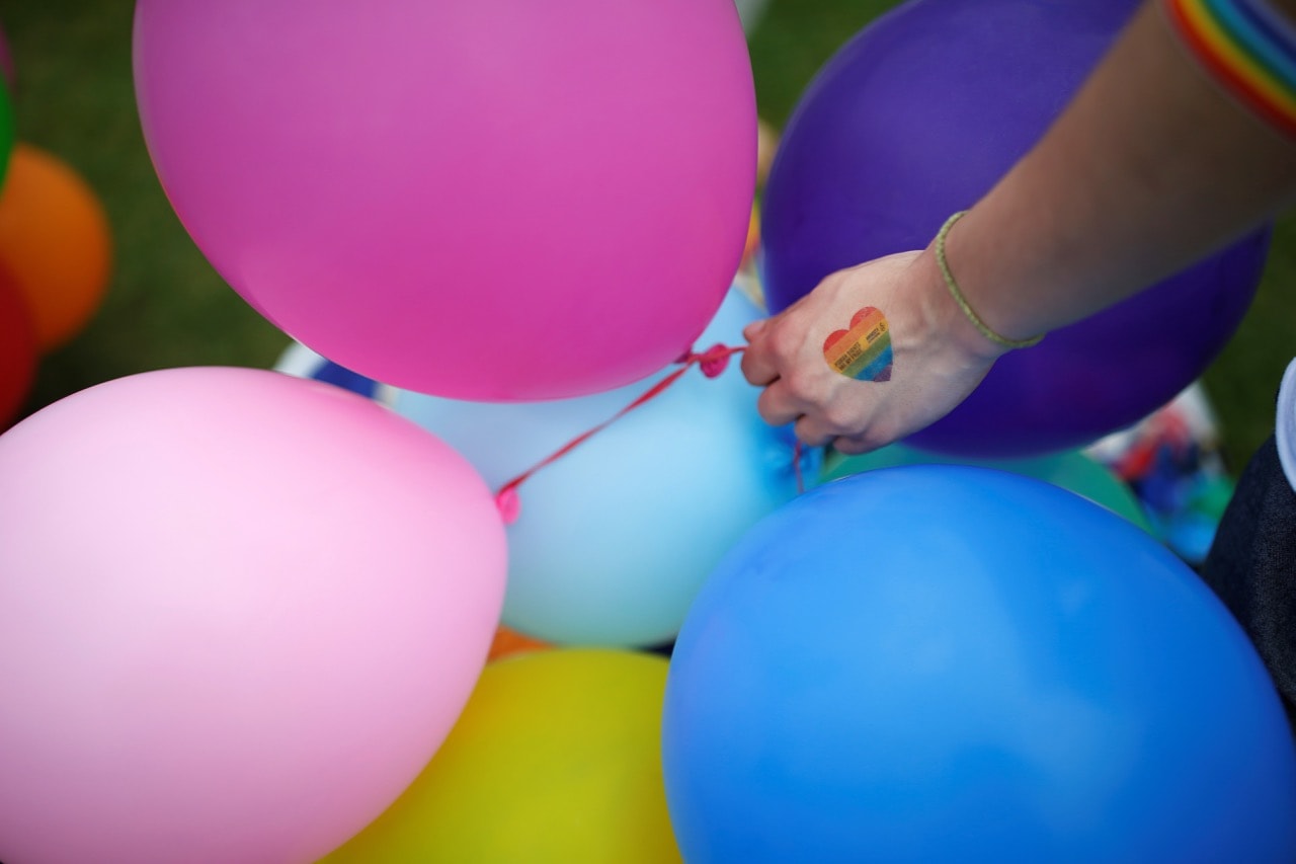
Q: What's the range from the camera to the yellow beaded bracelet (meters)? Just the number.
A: 0.641
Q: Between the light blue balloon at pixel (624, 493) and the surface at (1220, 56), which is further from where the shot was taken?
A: light blue balloon at pixel (624, 493)
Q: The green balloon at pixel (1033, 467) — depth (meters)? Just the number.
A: 0.922
